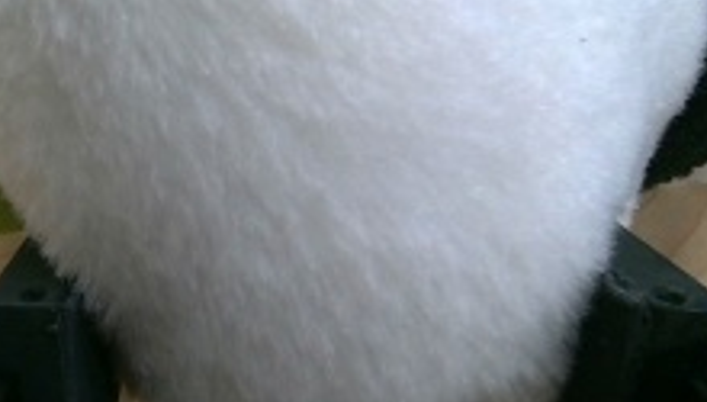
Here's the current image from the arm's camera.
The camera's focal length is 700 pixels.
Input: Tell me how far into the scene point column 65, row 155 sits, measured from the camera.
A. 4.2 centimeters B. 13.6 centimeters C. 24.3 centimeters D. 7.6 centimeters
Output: D
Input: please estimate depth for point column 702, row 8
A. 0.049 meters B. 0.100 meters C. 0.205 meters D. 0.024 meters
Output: B
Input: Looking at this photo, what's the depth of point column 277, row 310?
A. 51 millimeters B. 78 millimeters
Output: B
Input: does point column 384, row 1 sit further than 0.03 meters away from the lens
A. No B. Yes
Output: B
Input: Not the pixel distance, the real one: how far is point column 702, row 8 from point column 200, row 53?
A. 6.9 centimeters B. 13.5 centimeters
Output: A
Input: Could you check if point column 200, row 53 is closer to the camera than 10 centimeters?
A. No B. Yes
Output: B
